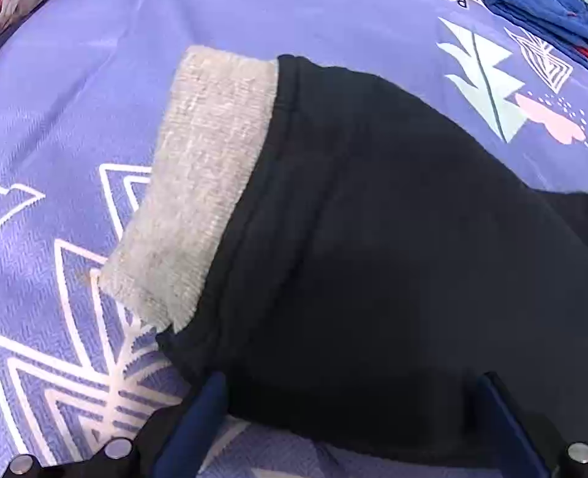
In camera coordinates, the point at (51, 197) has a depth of 15.1 cm.
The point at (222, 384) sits 10.2 cm from the camera.
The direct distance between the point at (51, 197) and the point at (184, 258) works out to 9.6 cm.
